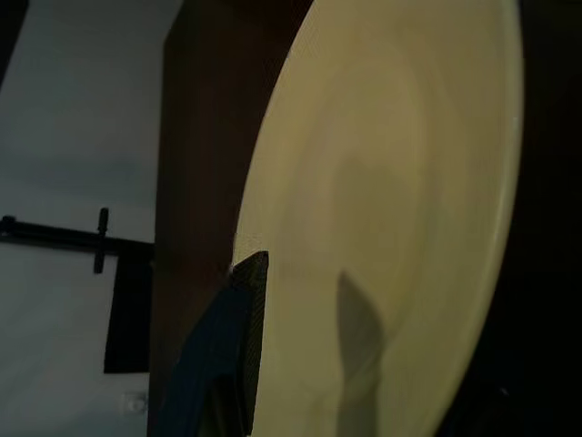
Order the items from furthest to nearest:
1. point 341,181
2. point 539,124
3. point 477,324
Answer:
1. point 341,181
2. point 539,124
3. point 477,324

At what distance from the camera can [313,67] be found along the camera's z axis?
190 millimetres

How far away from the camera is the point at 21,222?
1.117 meters

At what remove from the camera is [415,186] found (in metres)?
0.115

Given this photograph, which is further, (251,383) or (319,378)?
(319,378)

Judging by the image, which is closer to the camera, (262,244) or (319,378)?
(319,378)

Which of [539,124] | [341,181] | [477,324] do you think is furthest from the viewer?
[341,181]

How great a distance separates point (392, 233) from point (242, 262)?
5.0cm

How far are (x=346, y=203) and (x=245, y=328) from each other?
0.310 ft

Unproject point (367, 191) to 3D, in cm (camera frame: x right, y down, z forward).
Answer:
(3.0, -0.8, 14.4)

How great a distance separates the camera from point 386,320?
0.111 meters

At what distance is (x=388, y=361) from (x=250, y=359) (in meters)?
0.039

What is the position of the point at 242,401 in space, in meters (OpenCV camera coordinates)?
(-0.009, 0.035, 0.068)

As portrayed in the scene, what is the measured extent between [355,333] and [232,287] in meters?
0.052

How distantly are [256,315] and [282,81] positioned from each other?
15.3 centimetres

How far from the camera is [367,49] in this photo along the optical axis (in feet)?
0.506

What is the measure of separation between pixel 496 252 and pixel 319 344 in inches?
3.54

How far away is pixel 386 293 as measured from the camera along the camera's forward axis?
115 mm

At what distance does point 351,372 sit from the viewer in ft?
0.383

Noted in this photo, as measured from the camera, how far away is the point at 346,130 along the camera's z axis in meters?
0.174

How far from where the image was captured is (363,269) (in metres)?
0.132

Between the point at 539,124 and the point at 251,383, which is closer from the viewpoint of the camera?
the point at 251,383

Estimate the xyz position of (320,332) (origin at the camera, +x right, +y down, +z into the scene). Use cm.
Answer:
(1.1, 4.6, 14.0)
